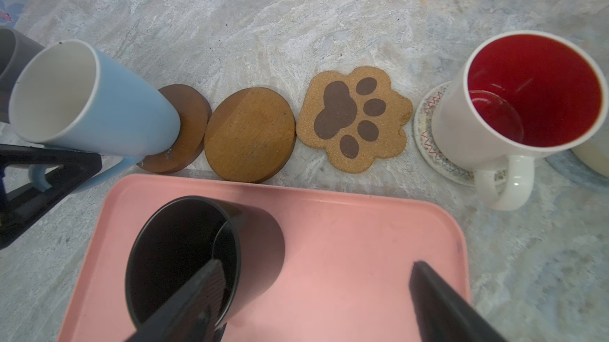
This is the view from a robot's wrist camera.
the pale blue mug seen at (x=94, y=102) distance along gripper axis (m): 0.11
L/R offset from the fingertips to the red-lined white mug seen at (x=520, y=95) (m): 0.18 right
Vertical fingertip aim correction toward the red-lined white mug seen at (x=520, y=95) (wrist cam): up
jaw tips to the red-lined white mug seen at (x=520, y=95) forward along the tool axis (m): 0.14
sideways move to the pale blue mug seen at (x=94, y=102) (m): 0.17 left
